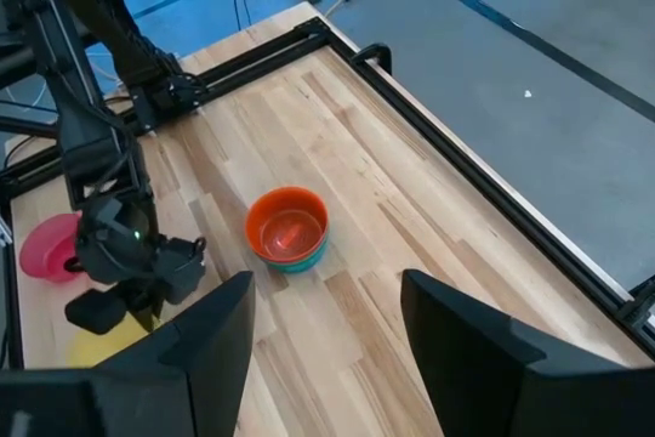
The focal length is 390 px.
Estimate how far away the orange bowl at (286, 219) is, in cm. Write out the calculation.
True size ≈ 12.4 cm
Edge pixels: (245, 225), (328, 225)
Size in the image = 328 - 245 = 83 px
Depth = focal length · true size / size in the image = 390 · 12.4 / 83 = 58.3 cm
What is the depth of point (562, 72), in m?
1.915
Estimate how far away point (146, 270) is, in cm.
42.7
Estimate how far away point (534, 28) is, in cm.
210.7
